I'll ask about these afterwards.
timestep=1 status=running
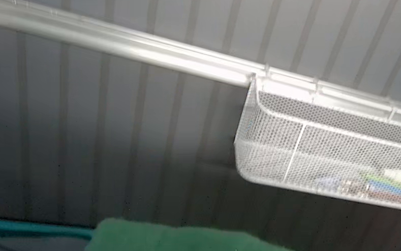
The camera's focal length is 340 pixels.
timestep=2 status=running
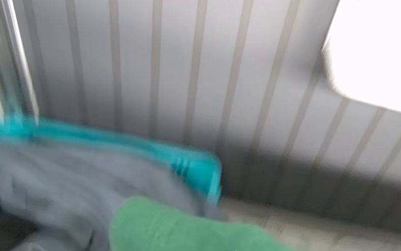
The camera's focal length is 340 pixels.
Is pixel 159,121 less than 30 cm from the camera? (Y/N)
N.

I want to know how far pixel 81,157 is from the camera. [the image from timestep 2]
About 50.1 cm.

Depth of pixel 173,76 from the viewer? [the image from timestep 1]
About 55.4 cm.

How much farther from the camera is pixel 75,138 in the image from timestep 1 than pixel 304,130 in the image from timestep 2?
8.9 cm.

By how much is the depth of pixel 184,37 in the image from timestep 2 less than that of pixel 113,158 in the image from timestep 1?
15.8 cm.

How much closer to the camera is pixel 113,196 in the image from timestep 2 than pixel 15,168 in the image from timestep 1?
15.2 cm.

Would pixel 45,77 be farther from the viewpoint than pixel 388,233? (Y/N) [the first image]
N.

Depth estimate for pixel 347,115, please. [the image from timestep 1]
About 53.4 cm.

